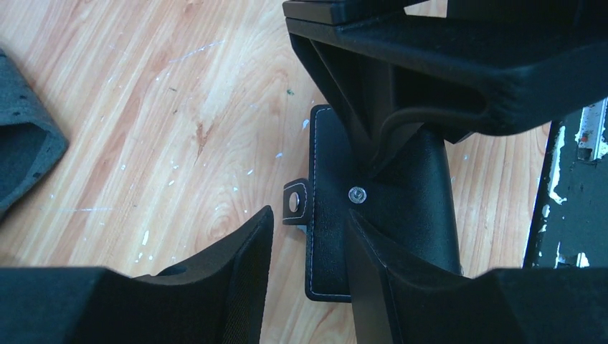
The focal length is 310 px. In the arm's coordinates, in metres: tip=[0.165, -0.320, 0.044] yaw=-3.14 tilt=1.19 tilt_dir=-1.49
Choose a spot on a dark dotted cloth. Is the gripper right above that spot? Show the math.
Dark dotted cloth: pixel (32, 140)
Going straight down, the gripper lands at: (310, 215)
Error right in the image ≈ -0.216 m
Error up in the image ≈ 0.061 m
Image right, in the arm's axes = (cos(yaw), sin(yaw)) = (cos(-3.14), sin(-3.14)) = (-1.000, -0.002)
Image up, in the arm's axes = (-sin(yaw), cos(yaw)) = (0.002, -1.000)
Move = error right · image right + error up · image up = -0.216 · (-1.000, -0.002) + 0.061 · (0.002, -1.000) = (0.216, -0.061) m
Goal = tip + move = (0.165, -0.320) + (0.216, -0.061) = (0.381, -0.381) m
Length of the move = √(0.216² + (-0.061)²) = 0.224 m
Lined up (within 0.02 m)? 0.224 ≥ 0.02, so no
